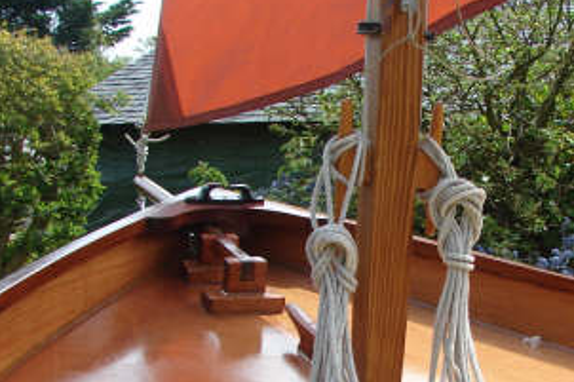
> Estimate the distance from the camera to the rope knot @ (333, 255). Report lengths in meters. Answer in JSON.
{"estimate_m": 1.36}
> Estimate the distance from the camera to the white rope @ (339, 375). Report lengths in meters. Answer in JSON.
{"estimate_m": 1.36}
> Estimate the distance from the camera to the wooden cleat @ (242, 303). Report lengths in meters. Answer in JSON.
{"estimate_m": 2.08}
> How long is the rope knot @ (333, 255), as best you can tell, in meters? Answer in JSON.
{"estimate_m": 0.08}
